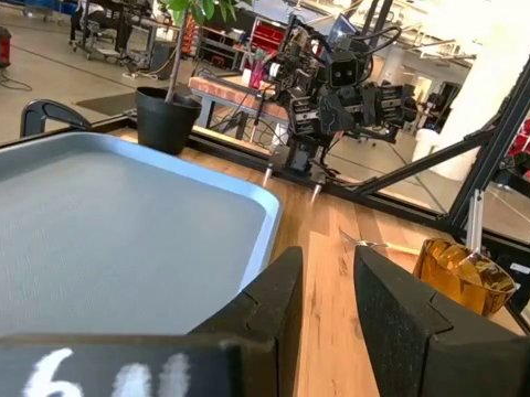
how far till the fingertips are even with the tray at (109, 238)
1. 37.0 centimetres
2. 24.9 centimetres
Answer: 2.
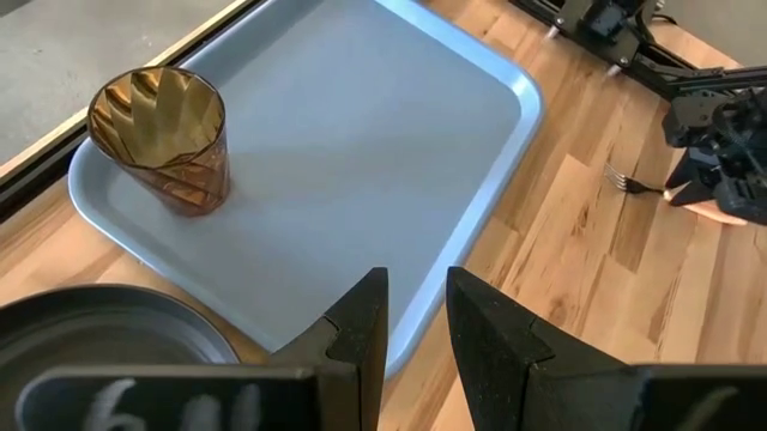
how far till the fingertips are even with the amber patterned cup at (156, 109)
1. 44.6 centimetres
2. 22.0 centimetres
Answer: 2.
